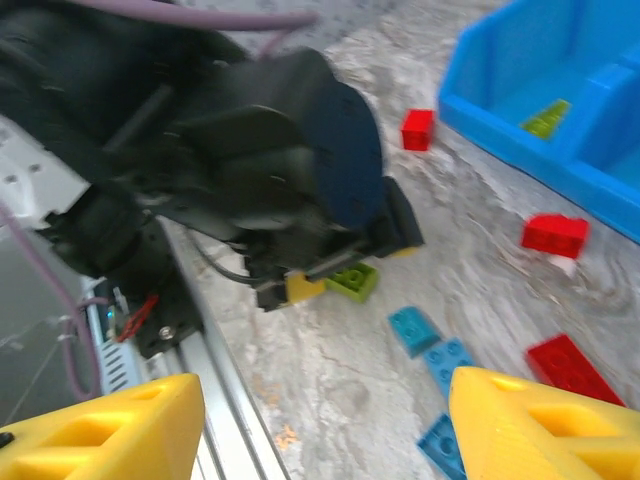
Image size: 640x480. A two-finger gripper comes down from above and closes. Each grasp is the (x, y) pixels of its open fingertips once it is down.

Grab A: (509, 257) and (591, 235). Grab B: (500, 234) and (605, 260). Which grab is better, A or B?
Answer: B

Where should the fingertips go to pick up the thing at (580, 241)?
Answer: [[512, 238], [591, 250]]

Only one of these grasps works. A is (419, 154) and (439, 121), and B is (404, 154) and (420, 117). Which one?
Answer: B

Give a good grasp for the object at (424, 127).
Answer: [[395, 145], [436, 147]]

